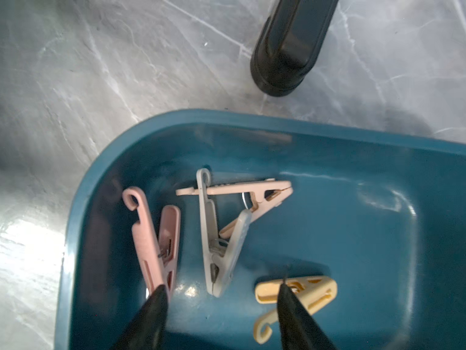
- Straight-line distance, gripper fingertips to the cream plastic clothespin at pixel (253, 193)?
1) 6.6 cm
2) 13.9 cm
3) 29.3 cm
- 1
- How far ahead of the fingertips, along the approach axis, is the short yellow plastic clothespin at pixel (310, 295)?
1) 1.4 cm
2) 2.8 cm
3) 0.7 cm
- 2
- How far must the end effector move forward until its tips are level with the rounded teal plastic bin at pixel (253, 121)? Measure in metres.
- 0.026 m.
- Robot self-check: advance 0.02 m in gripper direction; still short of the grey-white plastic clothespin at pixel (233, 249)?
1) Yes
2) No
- 1
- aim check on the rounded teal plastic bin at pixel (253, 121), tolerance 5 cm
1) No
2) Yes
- 1
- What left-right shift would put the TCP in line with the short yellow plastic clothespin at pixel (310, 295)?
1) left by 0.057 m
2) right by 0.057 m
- 2
